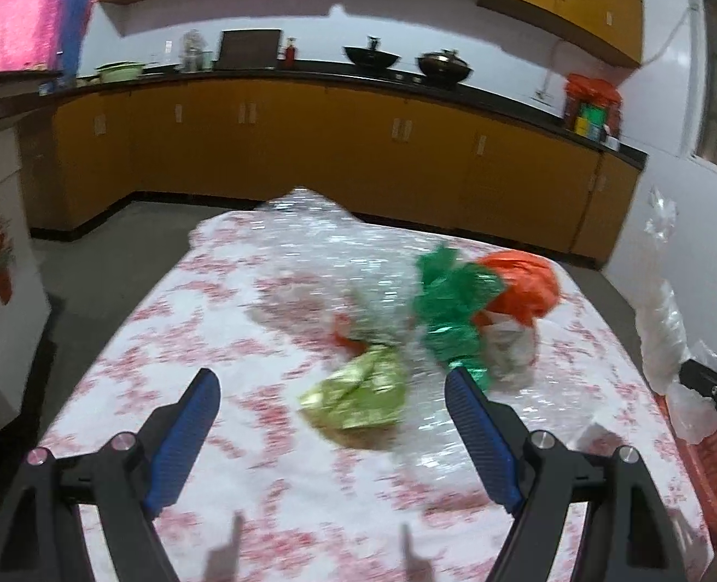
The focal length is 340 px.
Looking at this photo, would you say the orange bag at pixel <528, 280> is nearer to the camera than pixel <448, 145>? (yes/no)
Yes
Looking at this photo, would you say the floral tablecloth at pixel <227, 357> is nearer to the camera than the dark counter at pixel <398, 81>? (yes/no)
Yes
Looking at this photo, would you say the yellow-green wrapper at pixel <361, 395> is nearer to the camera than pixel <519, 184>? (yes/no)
Yes
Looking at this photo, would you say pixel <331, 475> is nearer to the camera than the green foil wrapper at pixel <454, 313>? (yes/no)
Yes
